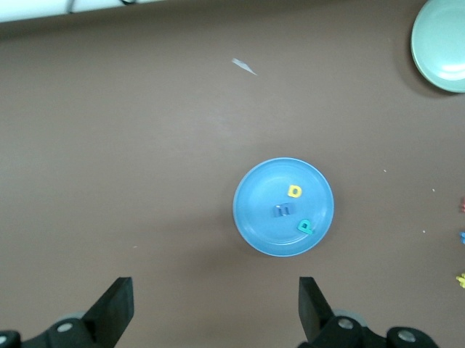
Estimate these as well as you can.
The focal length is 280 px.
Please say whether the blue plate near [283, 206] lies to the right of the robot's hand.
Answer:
yes
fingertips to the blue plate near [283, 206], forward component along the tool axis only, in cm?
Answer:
approximately 40.3 cm
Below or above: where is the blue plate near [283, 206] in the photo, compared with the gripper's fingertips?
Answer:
above
